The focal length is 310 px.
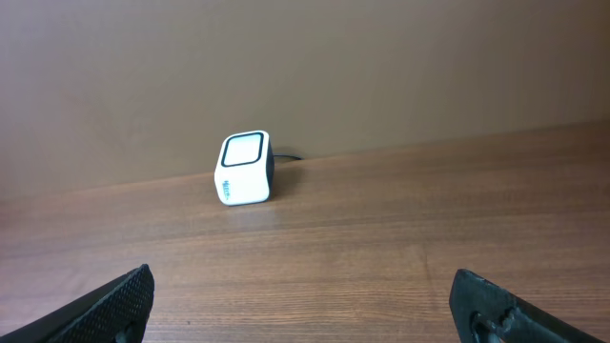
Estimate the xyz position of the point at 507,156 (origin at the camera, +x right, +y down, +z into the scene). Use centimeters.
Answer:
(32.7, -2.2, 48.9)

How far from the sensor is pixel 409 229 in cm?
38.3

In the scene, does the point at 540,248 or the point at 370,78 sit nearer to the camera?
the point at 540,248

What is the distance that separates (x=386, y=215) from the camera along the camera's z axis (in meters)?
0.415

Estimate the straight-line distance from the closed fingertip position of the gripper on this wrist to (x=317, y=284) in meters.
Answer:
0.254

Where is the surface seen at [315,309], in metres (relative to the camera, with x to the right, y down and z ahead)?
(0.014, 0.138, 0.305)

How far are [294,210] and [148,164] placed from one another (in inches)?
15.79

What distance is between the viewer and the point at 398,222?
39.8 centimetres

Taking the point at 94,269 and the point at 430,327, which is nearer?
the point at 430,327

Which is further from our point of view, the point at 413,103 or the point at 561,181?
the point at 413,103

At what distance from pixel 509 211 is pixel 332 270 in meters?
0.231

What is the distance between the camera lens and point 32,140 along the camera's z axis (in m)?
0.693

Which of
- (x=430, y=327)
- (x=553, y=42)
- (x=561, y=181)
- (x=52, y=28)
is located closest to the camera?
(x=430, y=327)

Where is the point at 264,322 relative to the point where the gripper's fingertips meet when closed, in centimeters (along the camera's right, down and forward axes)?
(-3.7, 11.4, 20.7)

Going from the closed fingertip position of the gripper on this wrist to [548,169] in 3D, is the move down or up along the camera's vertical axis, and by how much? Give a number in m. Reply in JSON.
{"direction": "up", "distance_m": 0.037}

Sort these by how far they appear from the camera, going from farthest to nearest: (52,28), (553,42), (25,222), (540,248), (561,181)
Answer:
(25,222) > (52,28) > (553,42) > (561,181) > (540,248)

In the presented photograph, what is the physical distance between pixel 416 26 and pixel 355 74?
0.121m

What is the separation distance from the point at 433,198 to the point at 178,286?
0.352m

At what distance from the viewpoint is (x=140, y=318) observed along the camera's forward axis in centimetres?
8.8

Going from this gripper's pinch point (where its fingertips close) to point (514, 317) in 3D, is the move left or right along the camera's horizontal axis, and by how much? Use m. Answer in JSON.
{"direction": "right", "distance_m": 0.047}

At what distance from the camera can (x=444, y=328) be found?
262 mm

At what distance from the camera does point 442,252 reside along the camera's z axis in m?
0.338

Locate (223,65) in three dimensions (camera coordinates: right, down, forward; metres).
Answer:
(-0.144, -0.193, 0.567)

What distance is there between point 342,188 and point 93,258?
0.396m

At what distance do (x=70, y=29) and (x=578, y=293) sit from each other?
0.823m

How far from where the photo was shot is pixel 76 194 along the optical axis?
71.0 centimetres

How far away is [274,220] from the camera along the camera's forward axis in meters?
0.458
